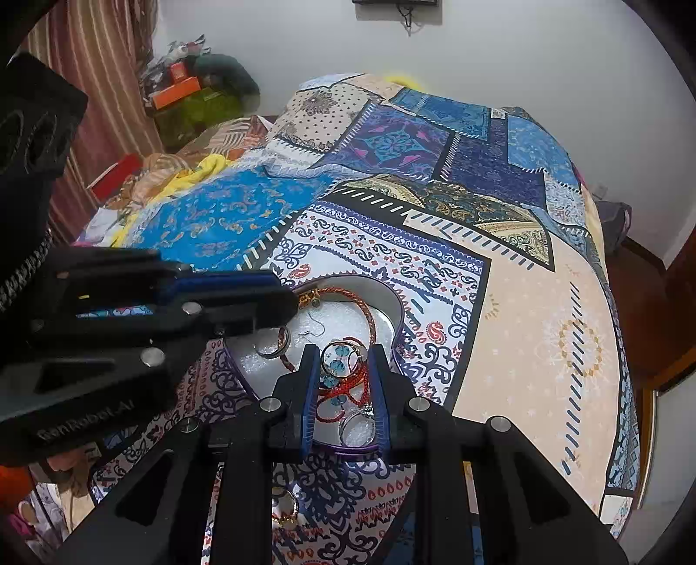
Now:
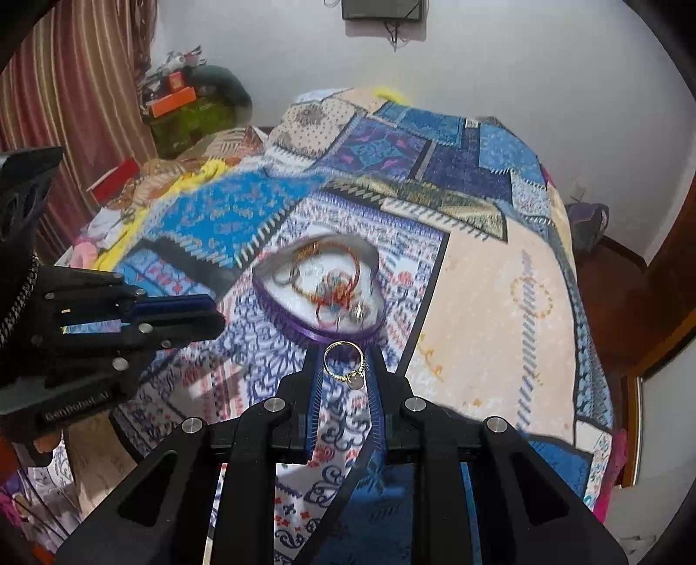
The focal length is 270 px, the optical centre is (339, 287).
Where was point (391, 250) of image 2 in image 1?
[418, 288]
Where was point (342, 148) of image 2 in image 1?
[354, 141]
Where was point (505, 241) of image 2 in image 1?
[552, 270]
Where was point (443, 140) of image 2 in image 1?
[468, 132]
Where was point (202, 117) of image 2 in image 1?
[206, 108]
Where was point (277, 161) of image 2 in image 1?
[279, 156]
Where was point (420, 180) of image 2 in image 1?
[446, 181]
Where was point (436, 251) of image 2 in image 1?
[474, 289]
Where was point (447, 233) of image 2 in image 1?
[487, 261]
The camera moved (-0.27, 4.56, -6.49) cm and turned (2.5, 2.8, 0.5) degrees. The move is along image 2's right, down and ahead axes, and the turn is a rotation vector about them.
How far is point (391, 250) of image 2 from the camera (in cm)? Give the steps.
In image 1: (418, 288)
Lens distortion: small
Without the rotation = (418, 288) rotated by (-2.5, -2.8, -0.5) degrees = (404, 299)
Parallax in y = 299 - 250 = 49 px
Pixels from centre = 299 - 287 = 12 px
Depth = (focal length × move down - pixels from centre × move ahead) / parallax = (270 × 4.56 - 12 × (-6.49)) / 49 = (1231.2 - (-77.88)) / 49 = 1309.08 / 49 = 26.7 cm
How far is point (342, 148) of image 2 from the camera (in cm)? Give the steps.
In image 1: (354, 141)
Lens distortion: too large to triangulate
Depth by eye ≈ 54.4 cm
